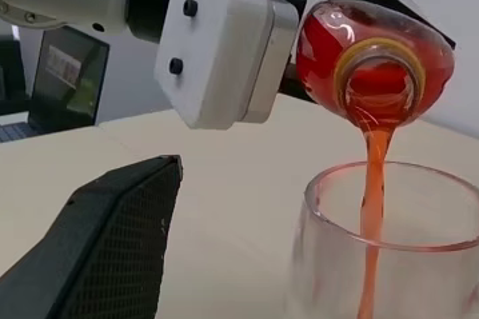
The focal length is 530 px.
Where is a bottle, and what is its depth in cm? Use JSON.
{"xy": [372, 64], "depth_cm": 17.3}
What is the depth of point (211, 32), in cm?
16.9
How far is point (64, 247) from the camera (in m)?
0.065
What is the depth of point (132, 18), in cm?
22.2
